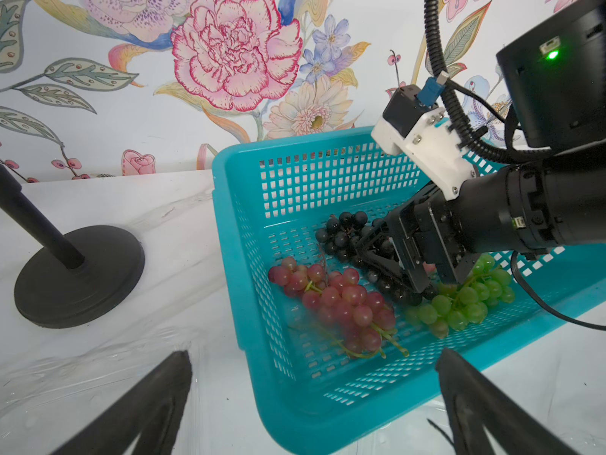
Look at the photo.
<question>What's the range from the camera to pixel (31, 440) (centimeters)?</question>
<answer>21.1 centimeters</answer>
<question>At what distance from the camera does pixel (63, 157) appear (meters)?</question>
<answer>0.365 meters</answer>
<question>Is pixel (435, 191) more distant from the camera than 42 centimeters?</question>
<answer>No</answer>
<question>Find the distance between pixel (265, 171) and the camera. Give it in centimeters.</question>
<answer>29.0 centimeters</answer>
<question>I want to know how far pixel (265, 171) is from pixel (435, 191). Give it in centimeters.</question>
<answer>17.8 centimeters</answer>
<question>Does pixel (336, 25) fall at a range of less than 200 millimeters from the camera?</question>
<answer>No</answer>
